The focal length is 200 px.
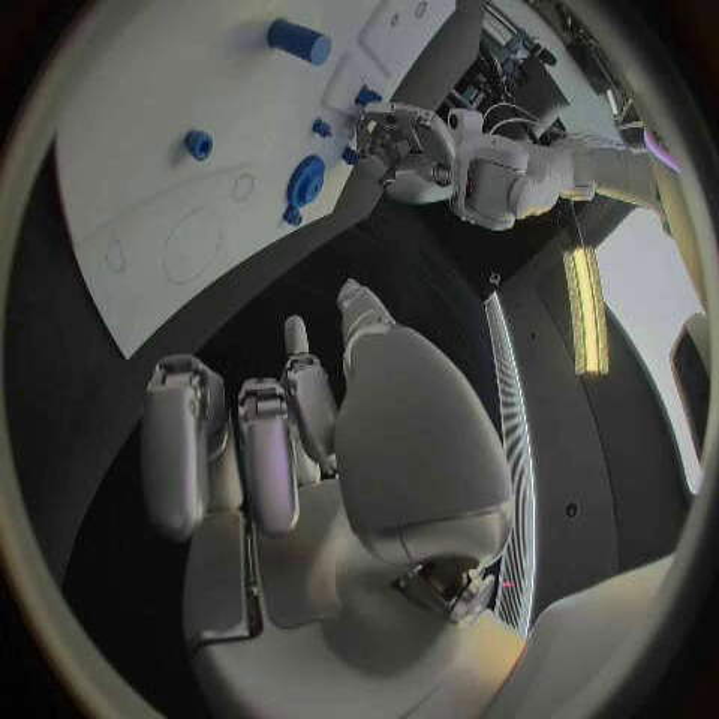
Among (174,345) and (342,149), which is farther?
(342,149)

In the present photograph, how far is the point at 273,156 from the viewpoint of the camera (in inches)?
5.81

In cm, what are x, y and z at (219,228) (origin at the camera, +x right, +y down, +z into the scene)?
(-12.8, -10.0, 15.0)

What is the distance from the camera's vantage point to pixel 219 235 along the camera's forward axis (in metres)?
0.157

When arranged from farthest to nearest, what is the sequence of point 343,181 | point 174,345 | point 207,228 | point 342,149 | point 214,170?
point 343,181, point 342,149, point 174,345, point 207,228, point 214,170

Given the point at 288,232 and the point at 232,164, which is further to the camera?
the point at 288,232

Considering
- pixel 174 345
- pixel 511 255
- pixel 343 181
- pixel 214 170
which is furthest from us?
pixel 511 255

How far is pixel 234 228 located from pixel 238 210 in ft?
0.060

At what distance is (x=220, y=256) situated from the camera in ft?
0.584

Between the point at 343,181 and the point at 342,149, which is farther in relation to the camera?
the point at 343,181

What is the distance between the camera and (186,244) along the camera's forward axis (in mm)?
124

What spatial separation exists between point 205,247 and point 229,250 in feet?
0.130

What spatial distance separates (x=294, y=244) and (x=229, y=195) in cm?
22.5

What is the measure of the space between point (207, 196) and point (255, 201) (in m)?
0.065

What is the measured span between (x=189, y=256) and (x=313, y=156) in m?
0.169

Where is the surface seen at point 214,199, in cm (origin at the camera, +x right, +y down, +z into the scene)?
(-11.6, -10.7, 12.4)

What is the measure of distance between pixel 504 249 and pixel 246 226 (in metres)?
3.096

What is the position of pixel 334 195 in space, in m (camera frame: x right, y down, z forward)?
(-0.037, -0.252, 0.335)

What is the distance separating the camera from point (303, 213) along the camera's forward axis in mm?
282

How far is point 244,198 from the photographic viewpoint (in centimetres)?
15.5

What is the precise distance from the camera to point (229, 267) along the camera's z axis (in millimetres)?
204

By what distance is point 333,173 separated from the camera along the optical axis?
0.269 meters

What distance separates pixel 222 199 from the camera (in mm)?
131
